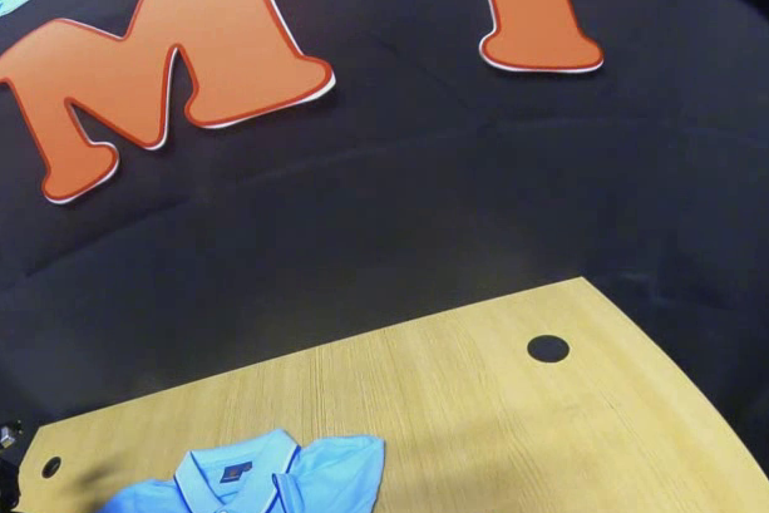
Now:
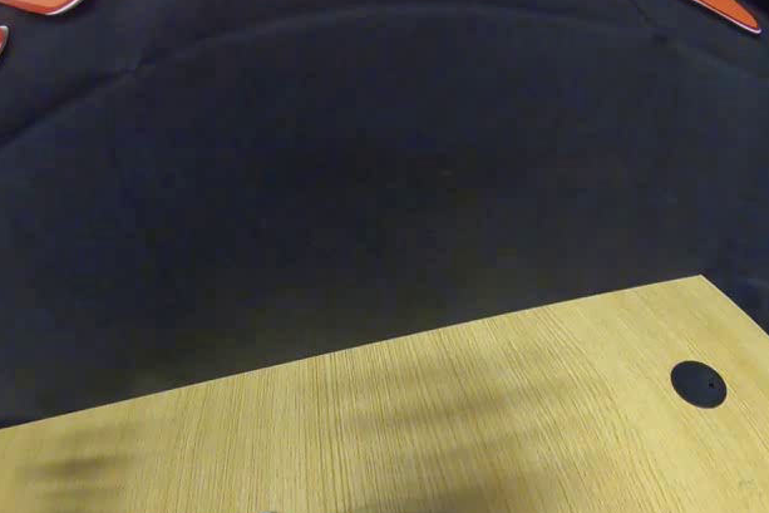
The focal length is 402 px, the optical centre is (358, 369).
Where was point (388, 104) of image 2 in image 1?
[329, 213]
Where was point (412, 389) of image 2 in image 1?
[363, 363]
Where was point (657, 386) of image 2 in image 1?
[516, 352]
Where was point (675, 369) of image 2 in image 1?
[532, 340]
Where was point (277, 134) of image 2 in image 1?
[278, 232]
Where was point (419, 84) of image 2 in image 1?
[343, 201]
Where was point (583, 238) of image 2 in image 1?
[461, 267]
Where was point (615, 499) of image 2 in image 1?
[473, 411]
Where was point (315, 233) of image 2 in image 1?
[302, 279]
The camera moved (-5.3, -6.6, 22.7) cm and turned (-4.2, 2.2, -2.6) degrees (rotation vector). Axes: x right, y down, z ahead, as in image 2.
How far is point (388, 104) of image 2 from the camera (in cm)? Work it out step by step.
In image 1: (329, 213)
Lens distortion: too large to triangulate
Estimated depth ~ 17.1 cm
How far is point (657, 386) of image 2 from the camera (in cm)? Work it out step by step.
In image 1: (516, 352)
Lens distortion: too large to triangulate
Estimated depth ~ 25.1 cm
